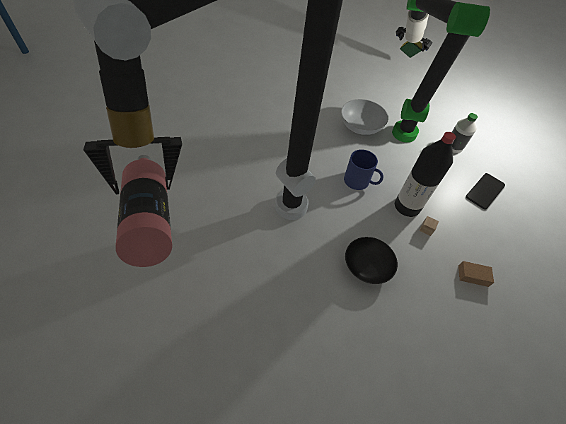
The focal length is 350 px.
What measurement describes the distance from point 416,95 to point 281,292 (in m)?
0.800

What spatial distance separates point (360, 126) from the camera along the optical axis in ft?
4.503

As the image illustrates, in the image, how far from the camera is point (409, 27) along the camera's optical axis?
1351 millimetres

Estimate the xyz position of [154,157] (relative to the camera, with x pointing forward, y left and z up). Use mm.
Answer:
(1219, 444, 187)

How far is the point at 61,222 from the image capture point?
1.050 meters

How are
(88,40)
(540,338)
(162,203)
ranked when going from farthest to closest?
(88,40) > (540,338) > (162,203)

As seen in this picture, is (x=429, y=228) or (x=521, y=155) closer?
(x=429, y=228)

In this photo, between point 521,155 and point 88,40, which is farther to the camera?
point 88,40

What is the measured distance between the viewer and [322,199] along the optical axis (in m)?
1.160

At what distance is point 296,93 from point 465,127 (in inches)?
30.30

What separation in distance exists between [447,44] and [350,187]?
0.495 metres

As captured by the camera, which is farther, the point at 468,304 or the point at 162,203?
the point at 468,304

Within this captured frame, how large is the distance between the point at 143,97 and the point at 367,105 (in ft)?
3.341

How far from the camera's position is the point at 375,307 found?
0.960m

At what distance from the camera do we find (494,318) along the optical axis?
0.963 m

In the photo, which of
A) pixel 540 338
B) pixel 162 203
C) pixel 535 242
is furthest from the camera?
pixel 535 242

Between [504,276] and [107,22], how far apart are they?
1146 millimetres

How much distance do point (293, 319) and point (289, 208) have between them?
335 mm

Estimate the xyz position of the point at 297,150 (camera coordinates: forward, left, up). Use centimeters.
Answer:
(88.8, -3.7, 15.6)

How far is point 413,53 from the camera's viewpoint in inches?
59.94

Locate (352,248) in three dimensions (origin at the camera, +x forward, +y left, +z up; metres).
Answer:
(1.039, -0.205, -0.107)

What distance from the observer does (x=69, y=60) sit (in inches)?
59.25

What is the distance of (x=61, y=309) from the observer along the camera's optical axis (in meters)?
0.903
